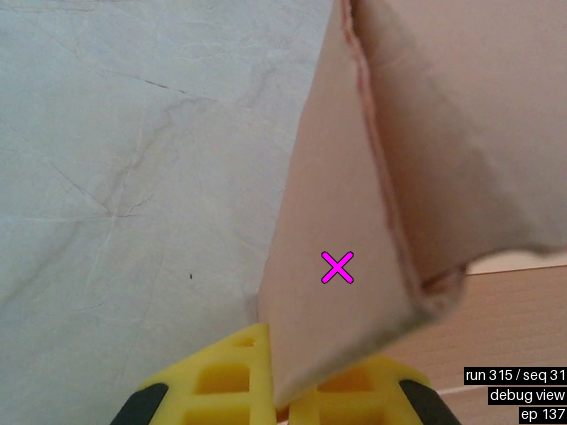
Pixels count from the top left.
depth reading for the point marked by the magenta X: 57 millimeters
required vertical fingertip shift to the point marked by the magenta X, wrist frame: up 40 millimeters
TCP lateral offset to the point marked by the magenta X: right 9 millimeters
